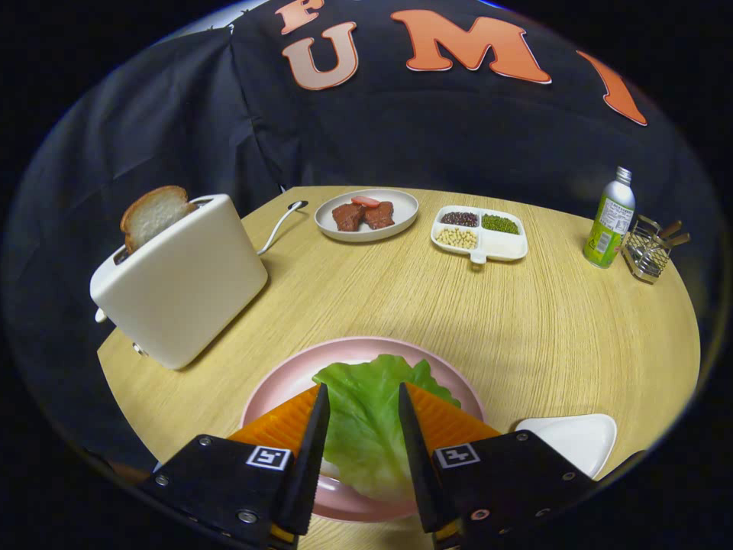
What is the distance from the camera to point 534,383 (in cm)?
18.4

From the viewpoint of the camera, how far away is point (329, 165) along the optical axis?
0.813 meters

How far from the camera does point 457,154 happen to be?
1.792ft

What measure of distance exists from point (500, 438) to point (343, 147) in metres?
0.868

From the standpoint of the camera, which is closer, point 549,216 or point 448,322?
point 448,322

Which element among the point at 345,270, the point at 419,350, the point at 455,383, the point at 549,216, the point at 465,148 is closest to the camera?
the point at 455,383

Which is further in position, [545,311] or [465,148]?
[465,148]

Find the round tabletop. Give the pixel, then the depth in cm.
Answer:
(402,305), 29.3 cm

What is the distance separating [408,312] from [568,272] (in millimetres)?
253

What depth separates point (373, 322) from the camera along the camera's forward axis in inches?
11.01

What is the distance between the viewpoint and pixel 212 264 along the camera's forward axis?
0.253m

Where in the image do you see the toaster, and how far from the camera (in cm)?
(181, 283), 22.0 cm

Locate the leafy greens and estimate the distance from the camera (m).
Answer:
(365, 412), 0.147 m

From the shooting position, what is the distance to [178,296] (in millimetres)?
219

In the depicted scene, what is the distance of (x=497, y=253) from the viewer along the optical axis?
31.8 centimetres

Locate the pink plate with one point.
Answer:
(281, 386)

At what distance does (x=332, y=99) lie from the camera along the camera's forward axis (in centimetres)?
59.2

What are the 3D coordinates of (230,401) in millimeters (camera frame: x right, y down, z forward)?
(-148, 156, 210)

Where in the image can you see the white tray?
[575, 439]

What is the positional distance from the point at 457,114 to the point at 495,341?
1.923ft

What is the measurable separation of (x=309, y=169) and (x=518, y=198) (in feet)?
2.431

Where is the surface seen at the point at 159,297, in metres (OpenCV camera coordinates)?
(-0.220, 0.024, 0.199)
